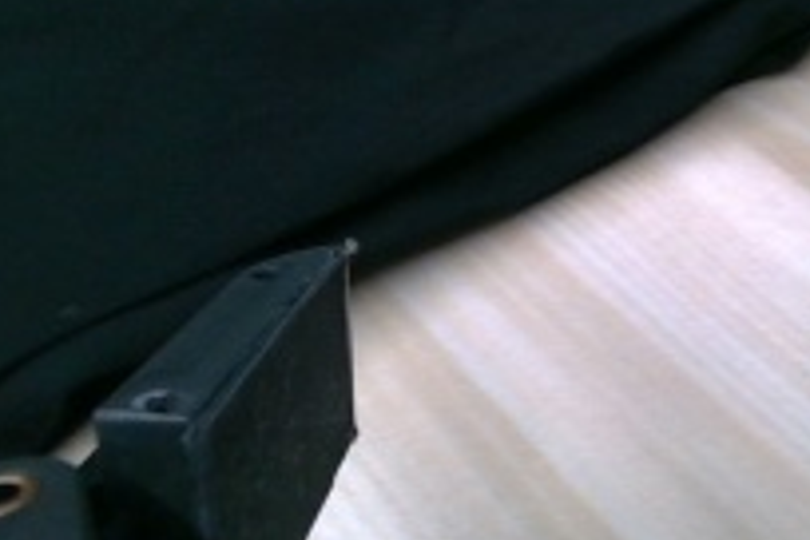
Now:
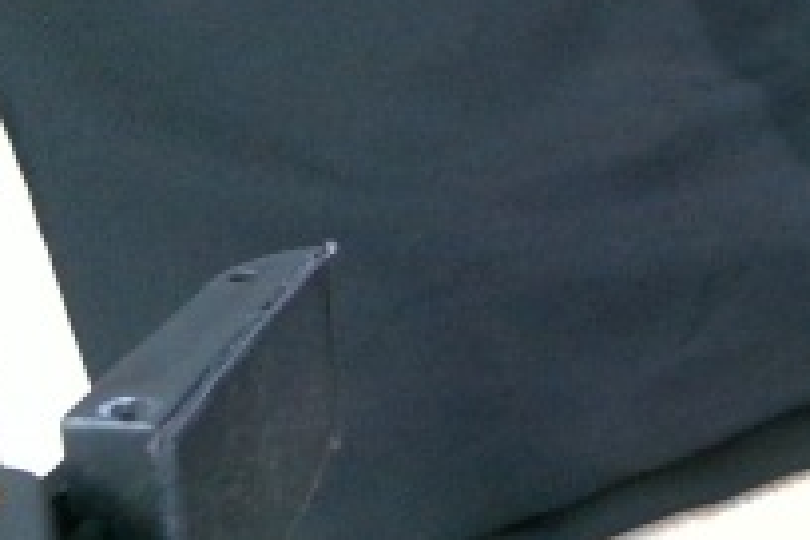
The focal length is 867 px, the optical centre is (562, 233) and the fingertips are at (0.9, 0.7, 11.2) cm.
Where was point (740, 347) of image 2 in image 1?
[502, 40]
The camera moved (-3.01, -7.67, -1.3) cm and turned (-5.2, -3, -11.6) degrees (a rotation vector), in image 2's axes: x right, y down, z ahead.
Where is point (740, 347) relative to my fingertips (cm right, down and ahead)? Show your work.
In image 1: (502, 40)
Lens distortion: small
Without the rotation = (502, 40) rotated by (5.2, 3, 11.6) degrees = (595, -48)
Shift in y = -48 - 347 = -395 px
Pixels from centre = -48 - 233 = -281 px
Depth = (focal length × move down - pixels from centre × move ahead) / shift = (867 × (-7.67) - (-281) × (-1.3)) / (-395) = (-6649.89 - 365.3) / (-395) = -7015.19 / (-395) = 17.8 cm
Right of the camera = (x - centre x) × depth / focal length = (740 - 562) × 17.8 / 867 = 3.7 cm
Down from the camera = (y - centre y) × depth / focal length = (347 - 233) × 17.8 / 867 = 2.3 cm
Offset = (right, down, depth) - fingertips = (3.7, 2.3, 17.8) - (0.9, 0.7, 11.2) = (2.8, 1.6, 6.6) cm
Would closing now pinch that exact spot? no
